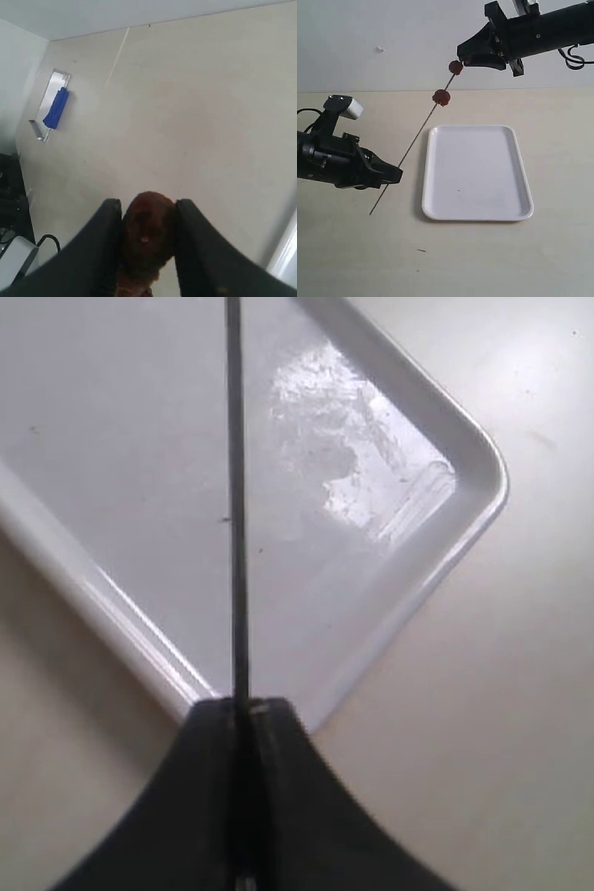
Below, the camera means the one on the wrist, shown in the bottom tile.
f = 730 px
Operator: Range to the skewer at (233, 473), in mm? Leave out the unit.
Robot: 259
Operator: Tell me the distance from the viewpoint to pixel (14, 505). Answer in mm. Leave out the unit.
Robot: 211
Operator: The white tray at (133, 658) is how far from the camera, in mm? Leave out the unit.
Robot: 208
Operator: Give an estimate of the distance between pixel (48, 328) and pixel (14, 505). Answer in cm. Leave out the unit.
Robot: 7.4
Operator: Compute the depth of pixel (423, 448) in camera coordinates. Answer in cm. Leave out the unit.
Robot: 31.2
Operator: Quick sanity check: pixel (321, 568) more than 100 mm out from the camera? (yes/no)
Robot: yes
